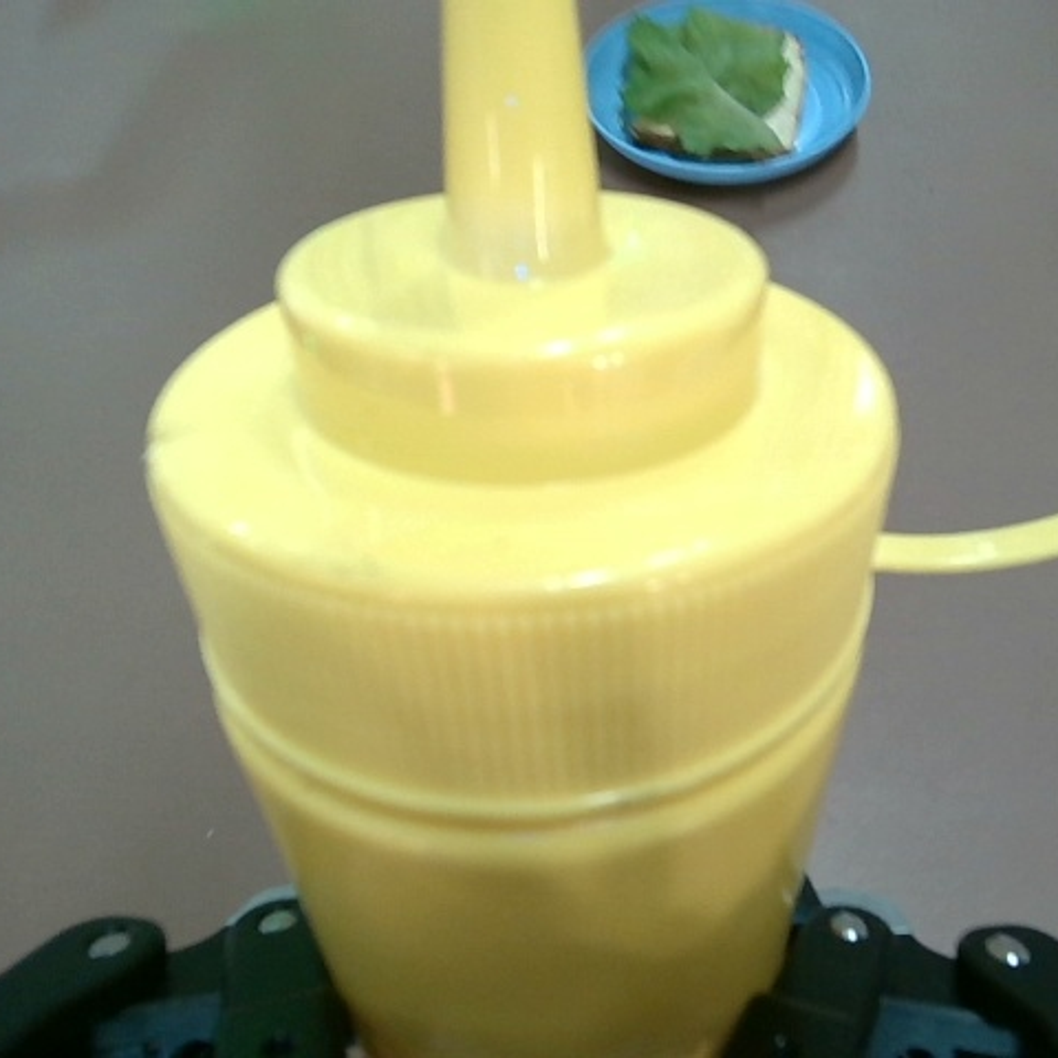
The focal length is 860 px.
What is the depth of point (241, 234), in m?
0.56
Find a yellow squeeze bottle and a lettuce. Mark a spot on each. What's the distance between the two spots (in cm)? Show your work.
Yellow squeeze bottle: pixel (521, 501), depth ≈ 6.6 cm
Lettuce: pixel (708, 76), depth ≈ 56.1 cm
Difference in the image plane ≈ 30.4 cm
Depth difference = 56.1 − 6.6 = 49.5 cm
Total distance = √(difference in the image plane² + depth difference²) = √(30.4² + 49.5²) = 58.1 cm
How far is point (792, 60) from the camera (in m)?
0.59
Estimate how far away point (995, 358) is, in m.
0.48
